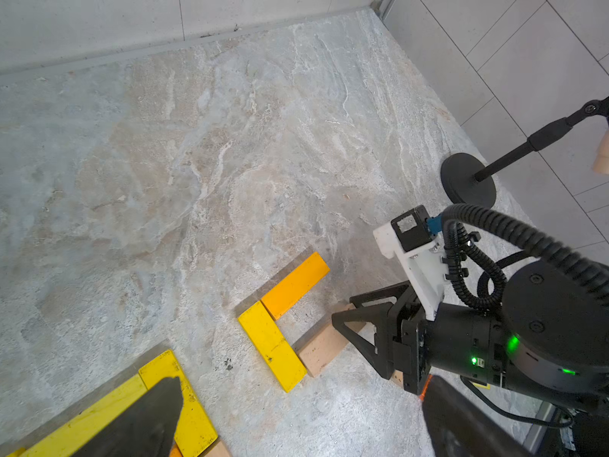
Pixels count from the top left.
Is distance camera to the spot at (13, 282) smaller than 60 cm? yes
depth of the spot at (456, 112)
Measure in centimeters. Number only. 58.3
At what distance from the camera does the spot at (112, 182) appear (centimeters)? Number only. 28.1
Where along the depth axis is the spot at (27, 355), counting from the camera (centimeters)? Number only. 21.1
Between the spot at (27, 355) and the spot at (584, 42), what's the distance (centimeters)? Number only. 79.4
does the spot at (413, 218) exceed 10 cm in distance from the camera yes
